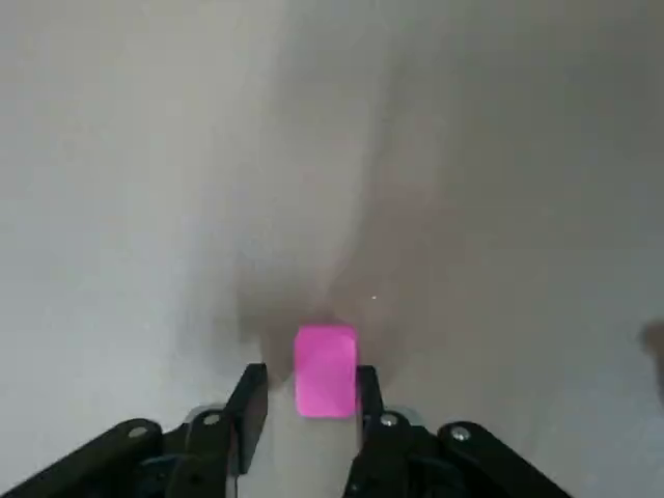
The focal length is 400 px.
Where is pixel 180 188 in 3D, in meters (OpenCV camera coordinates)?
(-0.059, -0.026, 0.155)

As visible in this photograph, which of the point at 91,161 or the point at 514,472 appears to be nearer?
the point at 514,472

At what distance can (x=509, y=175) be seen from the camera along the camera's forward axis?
0.483 ft

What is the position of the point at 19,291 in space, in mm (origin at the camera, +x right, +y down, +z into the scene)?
(-131, 15, 166)

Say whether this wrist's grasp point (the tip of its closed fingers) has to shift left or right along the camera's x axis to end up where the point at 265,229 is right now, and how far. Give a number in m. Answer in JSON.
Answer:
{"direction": "left", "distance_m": 0.018}

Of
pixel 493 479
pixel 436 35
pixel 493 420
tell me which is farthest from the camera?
pixel 493 420

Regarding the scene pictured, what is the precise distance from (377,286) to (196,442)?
0.085 metres

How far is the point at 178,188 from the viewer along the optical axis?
0.510 ft

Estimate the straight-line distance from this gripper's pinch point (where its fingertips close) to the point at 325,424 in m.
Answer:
0.024

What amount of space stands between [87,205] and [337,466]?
14.8 centimetres

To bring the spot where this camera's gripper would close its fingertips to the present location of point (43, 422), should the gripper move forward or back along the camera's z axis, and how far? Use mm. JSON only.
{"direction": "forward", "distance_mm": 20}

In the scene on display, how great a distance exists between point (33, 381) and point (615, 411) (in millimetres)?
243

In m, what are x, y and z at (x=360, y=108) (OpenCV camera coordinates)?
(0.010, -0.053, 0.147)

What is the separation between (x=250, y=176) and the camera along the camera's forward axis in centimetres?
15.3

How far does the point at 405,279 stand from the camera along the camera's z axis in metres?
0.156

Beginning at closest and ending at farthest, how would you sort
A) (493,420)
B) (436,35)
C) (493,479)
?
(493,479), (436,35), (493,420)

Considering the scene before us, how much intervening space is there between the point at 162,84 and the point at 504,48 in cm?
12.5

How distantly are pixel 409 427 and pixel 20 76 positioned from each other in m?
0.185

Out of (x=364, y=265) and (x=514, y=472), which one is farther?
(x=364, y=265)

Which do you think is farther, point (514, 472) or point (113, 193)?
point (113, 193)

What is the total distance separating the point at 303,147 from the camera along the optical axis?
150 mm

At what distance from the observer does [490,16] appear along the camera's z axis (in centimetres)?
13.9

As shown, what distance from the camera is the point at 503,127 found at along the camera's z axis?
0.145 metres

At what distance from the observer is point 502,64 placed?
0.142 meters

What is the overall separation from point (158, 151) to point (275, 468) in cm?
13.9

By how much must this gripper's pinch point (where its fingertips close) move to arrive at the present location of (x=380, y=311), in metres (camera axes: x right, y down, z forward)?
(0.026, -0.028, 0.002)

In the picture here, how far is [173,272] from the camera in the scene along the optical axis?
16.1cm
